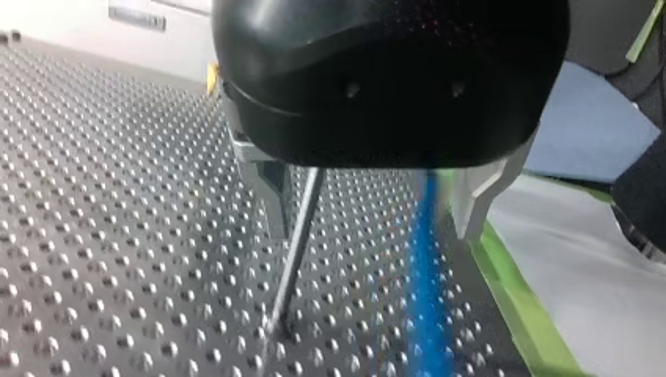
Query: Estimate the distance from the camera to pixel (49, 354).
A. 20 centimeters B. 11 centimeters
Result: A. 20 centimeters
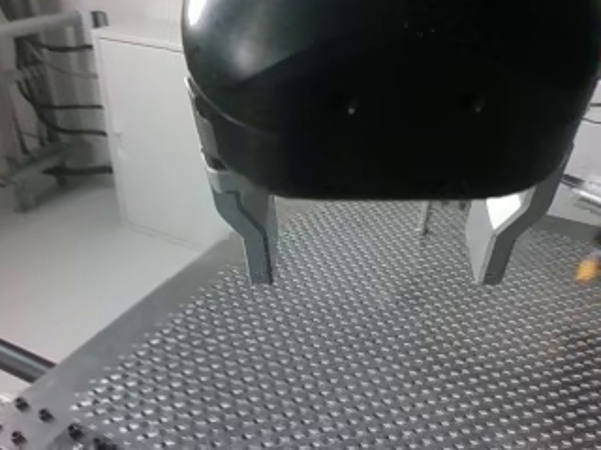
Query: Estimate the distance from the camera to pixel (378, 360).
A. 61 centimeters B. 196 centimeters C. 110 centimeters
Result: A. 61 centimeters
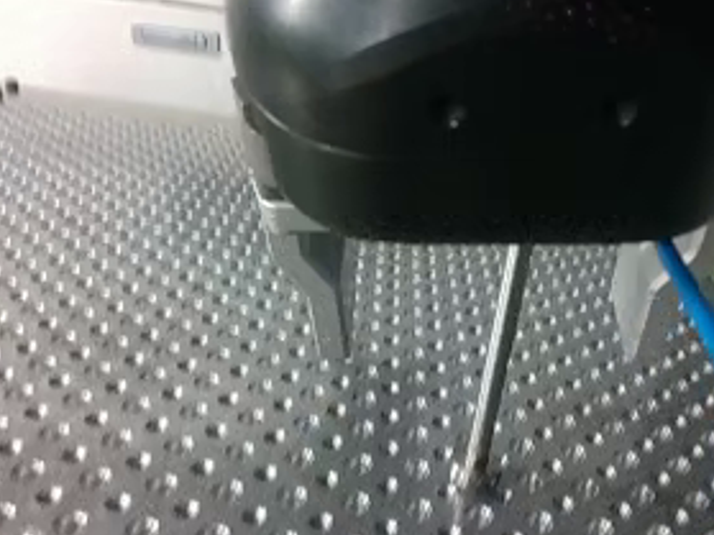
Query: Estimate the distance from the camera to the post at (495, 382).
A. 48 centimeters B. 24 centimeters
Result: B. 24 centimeters
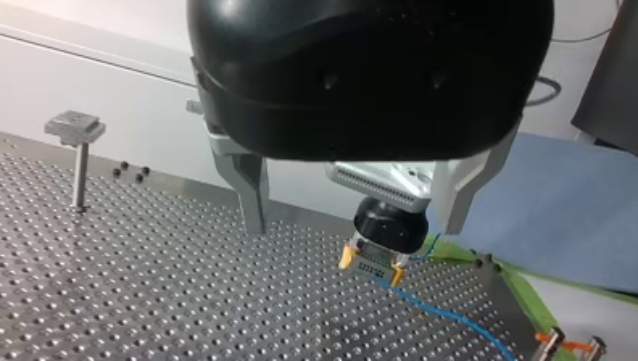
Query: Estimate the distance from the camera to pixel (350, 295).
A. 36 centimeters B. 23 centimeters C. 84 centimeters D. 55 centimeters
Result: D. 55 centimeters
